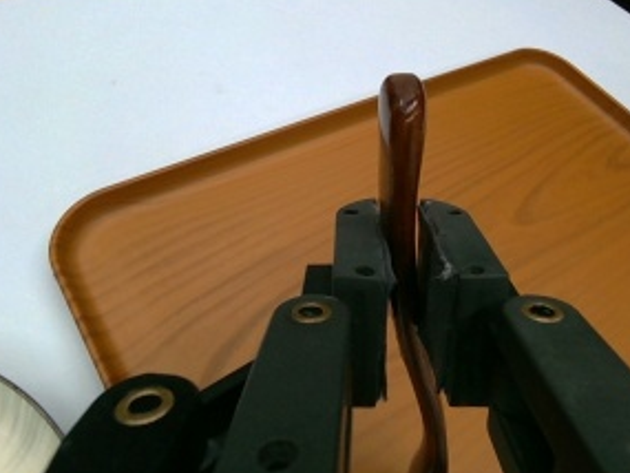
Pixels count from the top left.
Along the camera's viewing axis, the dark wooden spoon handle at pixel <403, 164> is 8.6 cm out.
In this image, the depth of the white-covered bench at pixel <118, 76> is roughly 31.5 cm.
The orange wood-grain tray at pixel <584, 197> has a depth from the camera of 29.6 cm.
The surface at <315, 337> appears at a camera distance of 6.9 cm.
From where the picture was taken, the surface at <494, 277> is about 7.8 cm away.
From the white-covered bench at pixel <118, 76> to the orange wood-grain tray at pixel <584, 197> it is 30.8 cm.
